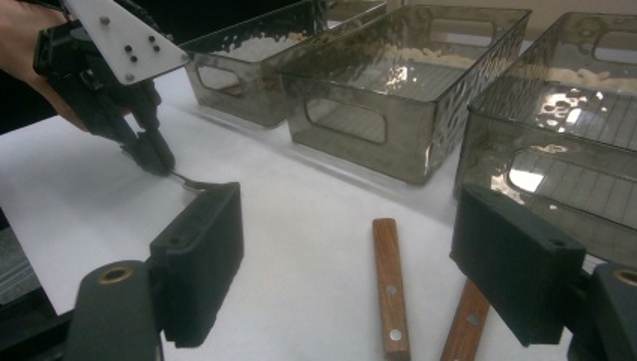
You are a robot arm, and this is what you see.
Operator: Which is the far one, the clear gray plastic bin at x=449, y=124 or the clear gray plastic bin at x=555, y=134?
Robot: the clear gray plastic bin at x=449, y=124
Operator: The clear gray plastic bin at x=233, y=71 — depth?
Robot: 0.352 metres
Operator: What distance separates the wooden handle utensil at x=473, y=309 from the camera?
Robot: 0.174 metres
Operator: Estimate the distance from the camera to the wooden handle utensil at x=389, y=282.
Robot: 0.192 metres
